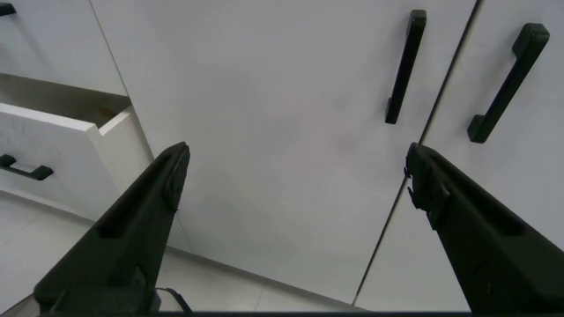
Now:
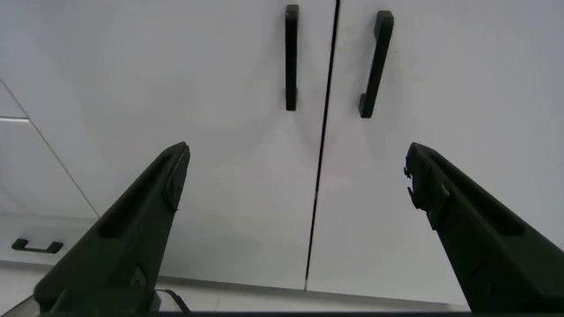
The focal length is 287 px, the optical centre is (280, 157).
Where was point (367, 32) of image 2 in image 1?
[504, 46]
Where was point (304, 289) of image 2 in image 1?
[352, 303]
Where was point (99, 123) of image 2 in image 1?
[189, 110]
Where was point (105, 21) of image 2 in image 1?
[218, 12]
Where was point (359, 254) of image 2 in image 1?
[421, 281]
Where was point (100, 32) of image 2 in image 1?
[210, 22]
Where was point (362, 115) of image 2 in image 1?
[472, 139]
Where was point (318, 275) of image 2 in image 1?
[373, 293]
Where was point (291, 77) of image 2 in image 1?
[401, 88]
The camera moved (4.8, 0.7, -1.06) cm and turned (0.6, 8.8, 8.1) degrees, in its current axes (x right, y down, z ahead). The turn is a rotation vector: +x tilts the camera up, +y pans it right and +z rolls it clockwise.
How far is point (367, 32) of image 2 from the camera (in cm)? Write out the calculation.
In image 1: (504, 46)
Lens distortion: small
Without the rotation = (504, 46) rotated by (-0.6, -8.8, -8.1) degrees = (424, 35)
Disparity in x = 424 - 367 = 57 px
Pixels from centre = 424 - 280 = 144 px
Depth = (focal length * move right - pixels from centre * move ahead) / disparity = (287 * 4.8 - 144 * (-1.06)) / 57 = (1377.6 - (-152.64)) / 57 = 1530.24 / 57 = 26.8 cm
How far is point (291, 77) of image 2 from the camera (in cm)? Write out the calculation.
In image 1: (401, 88)
Lens distortion: small
Without the rotation = (401, 88) rotated by (-0.6, -8.8, -8.1) degrees = (342, 82)
Disparity in x = 342 - 291 = 51 px
Pixels from centre = 342 - 280 = 62 px
Depth = (focal length * move right - pixels from centre * move ahead) / disparity = (287 * 4.8 - 62 * (-1.06)) / 51 = (1377.6 - (-65.72)) / 51 = 1443.32 / 51 = 28.3 cm
